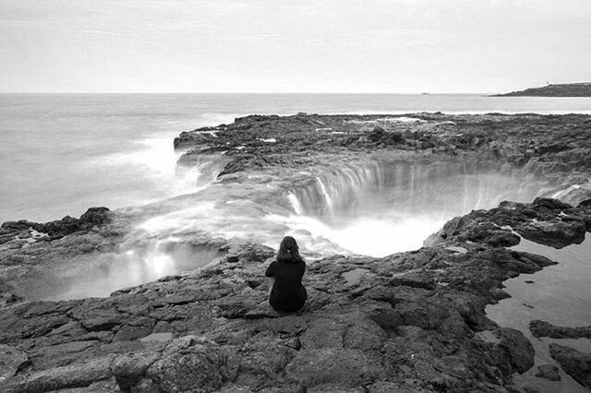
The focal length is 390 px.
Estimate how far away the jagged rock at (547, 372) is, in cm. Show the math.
Edge pixels: (536, 371), (561, 378)
Real size: about 36.9 cm
Size in the image = sqrt((561 - 536)^2 + (378 - 371)^2) = 26 px
Depth = focal length * real size / size in the image = 390 * 36.9 / 26 = 553.5 cm
